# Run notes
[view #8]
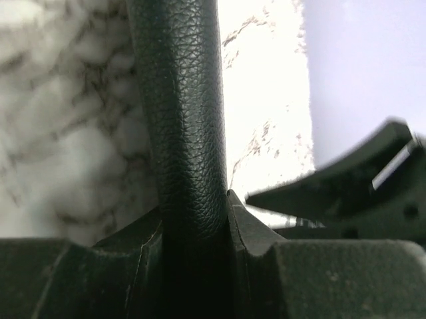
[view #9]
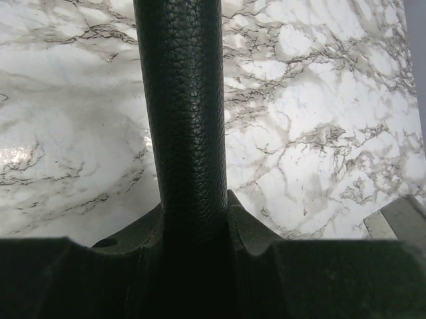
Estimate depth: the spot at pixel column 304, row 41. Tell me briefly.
I'd estimate 14.2 in.
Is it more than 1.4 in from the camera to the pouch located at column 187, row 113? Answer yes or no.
Yes
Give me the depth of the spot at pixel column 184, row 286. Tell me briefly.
It's roughly 4.0 in from the lens.
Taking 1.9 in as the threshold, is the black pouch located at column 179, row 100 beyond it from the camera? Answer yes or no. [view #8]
Yes
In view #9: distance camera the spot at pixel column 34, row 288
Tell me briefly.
1.2 in, roughly.
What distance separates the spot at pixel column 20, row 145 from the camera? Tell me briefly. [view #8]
Close to 3.5 in.
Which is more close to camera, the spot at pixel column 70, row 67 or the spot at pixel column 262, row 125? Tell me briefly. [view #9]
That's the spot at pixel column 70, row 67.
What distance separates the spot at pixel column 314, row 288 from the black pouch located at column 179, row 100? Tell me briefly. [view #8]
It's about 2.7 in.
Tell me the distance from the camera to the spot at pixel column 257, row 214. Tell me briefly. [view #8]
11.6 in or so.
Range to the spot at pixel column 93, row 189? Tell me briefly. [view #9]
Its depth is about 7.9 in.
